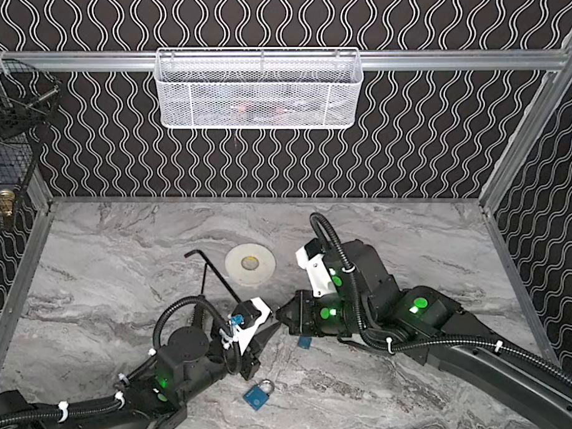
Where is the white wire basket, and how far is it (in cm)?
(281, 90), 61.7 cm
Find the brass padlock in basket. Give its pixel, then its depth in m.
(5, 196), 0.825 m
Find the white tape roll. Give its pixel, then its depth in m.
(250, 265), 1.088 m
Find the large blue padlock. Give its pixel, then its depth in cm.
(259, 394), 88.9 cm
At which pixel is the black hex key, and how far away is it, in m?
(197, 251), 1.117 m
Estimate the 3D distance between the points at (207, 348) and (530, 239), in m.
0.86
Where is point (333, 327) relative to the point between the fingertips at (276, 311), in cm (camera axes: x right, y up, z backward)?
7.0, -0.7, 12.0
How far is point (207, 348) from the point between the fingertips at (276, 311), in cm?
17.3
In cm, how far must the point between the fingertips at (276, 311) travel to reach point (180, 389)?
20.9
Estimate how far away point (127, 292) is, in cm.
104.4
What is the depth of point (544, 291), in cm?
103.2
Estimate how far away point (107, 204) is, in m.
1.21
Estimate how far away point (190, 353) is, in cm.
62.6
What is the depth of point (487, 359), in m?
0.49
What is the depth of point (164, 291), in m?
1.05
